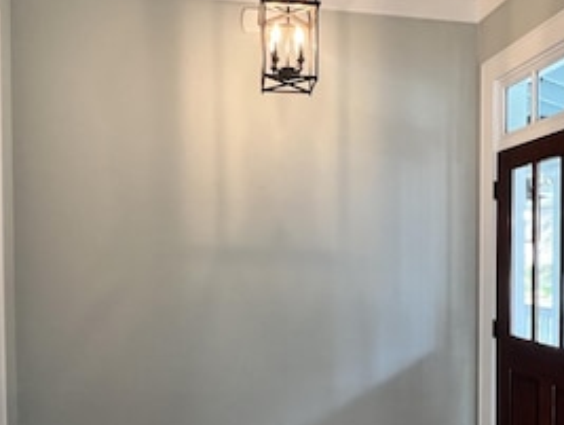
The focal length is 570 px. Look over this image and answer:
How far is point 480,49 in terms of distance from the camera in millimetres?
3391

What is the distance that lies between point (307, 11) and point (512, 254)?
169 cm

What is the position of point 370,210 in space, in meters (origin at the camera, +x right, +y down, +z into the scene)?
(0.52, 0.00, 3.26)

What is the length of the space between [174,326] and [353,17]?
2011 millimetres

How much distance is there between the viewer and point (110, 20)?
3.11 metres

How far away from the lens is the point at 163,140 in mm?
3109

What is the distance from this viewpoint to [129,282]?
119 inches

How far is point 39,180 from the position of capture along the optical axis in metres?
2.99

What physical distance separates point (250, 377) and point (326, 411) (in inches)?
19.1

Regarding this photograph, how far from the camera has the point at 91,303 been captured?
299cm

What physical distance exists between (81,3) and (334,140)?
1482 mm

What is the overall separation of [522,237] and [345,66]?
138 cm

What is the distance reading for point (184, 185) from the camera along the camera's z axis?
311 cm

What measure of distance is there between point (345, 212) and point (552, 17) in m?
1.40

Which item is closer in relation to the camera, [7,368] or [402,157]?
[7,368]

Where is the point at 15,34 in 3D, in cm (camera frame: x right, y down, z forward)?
(-132, -86, 305)

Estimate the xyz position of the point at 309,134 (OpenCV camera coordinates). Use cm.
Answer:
(17, -42, 323)

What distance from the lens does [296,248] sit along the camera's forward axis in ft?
10.4

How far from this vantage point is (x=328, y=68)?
10.8ft
